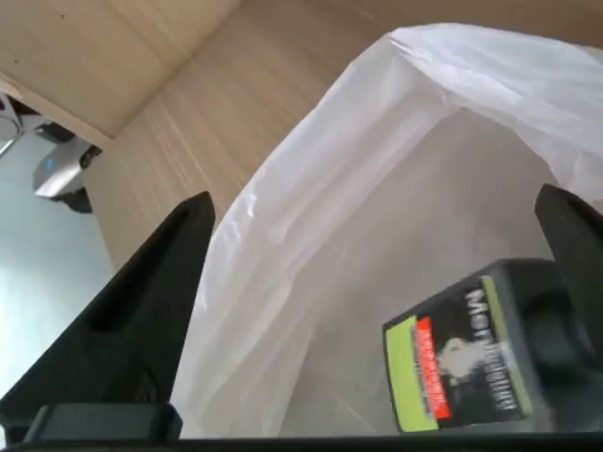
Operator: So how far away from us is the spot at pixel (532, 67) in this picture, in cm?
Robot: 13.9 cm
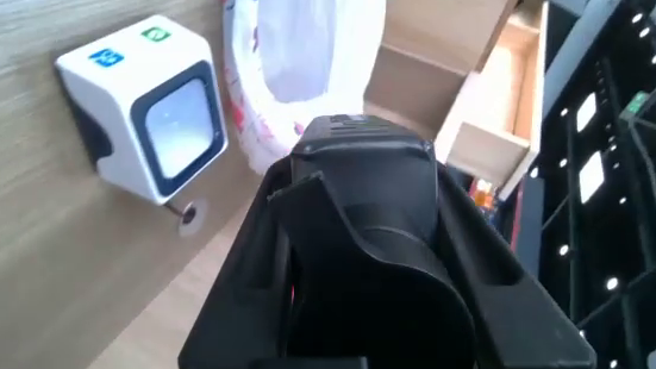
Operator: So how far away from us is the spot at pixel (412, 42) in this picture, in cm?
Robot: 85.8 cm
